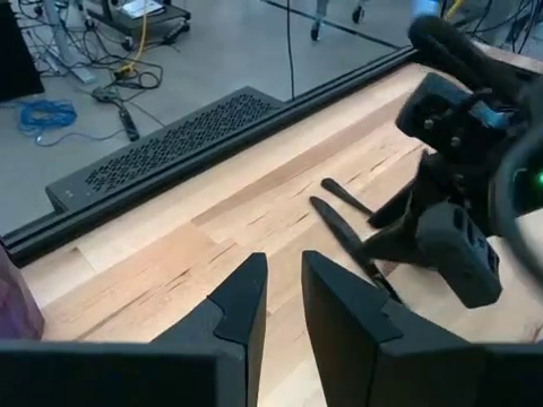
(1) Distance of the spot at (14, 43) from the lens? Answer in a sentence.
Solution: From the lens, the spot at (14, 43) is about 1861 mm away.
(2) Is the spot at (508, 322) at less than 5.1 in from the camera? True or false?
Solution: False
